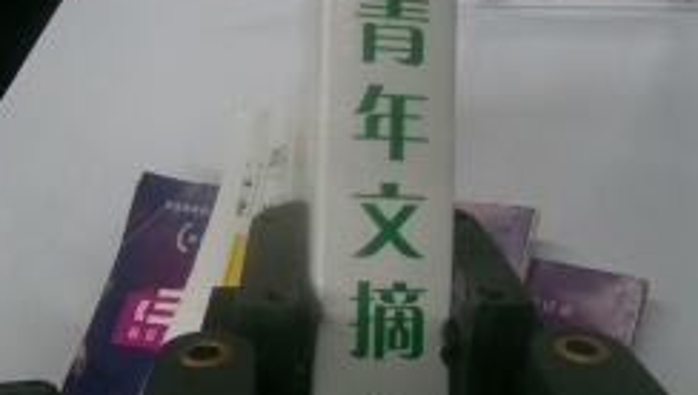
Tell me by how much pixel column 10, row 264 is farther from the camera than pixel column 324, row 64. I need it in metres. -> 0.289 m
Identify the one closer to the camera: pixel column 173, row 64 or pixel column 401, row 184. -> pixel column 401, row 184
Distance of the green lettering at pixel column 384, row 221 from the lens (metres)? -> 0.083 m
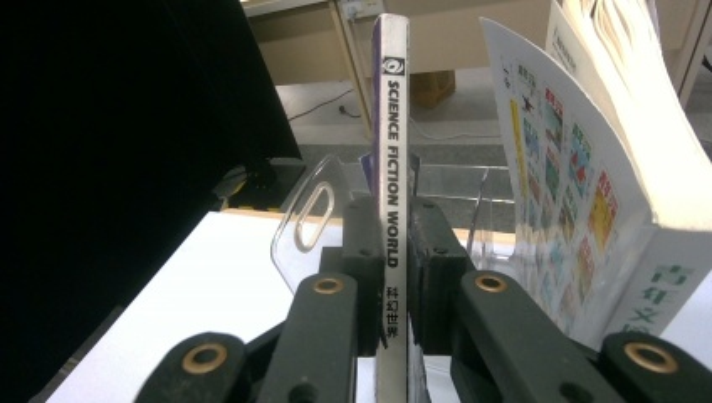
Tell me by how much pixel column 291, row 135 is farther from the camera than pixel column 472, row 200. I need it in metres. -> 1.216 m
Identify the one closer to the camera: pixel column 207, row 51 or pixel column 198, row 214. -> pixel column 207, row 51
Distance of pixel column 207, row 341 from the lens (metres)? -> 0.059 m
